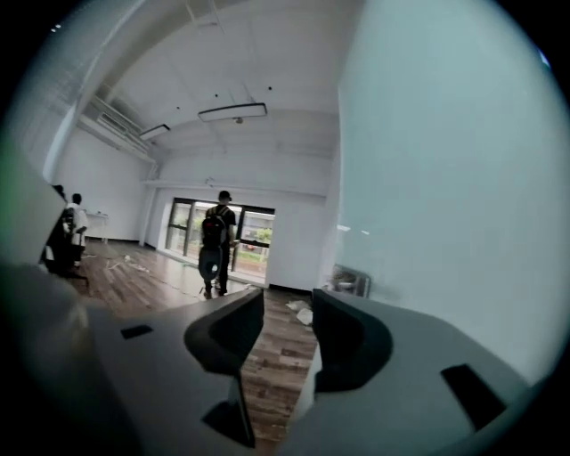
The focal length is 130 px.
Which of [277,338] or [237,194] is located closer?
[277,338]

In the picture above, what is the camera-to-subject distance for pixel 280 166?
2.973 metres

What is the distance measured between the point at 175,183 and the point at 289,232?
3.365 metres

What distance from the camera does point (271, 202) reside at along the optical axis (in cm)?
306.6

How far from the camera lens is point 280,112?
206.5cm

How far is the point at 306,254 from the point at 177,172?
4.467 meters

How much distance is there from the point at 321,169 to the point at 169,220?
484.0 centimetres

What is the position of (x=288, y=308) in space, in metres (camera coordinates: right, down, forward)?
(0.051, 1.425, 2.081)

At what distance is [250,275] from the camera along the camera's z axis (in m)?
3.206

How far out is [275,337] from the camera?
51.53 inches

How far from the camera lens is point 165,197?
3.505 m

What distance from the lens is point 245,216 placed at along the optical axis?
3317 millimetres

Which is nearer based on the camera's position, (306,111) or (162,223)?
(306,111)

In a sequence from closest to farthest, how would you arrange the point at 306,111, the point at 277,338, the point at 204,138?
the point at 277,338
the point at 306,111
the point at 204,138

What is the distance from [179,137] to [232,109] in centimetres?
270.0

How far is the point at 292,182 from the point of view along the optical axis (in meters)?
2.897

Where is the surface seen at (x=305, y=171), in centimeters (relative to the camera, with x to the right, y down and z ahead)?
(46.7, -121.4, 288.0)
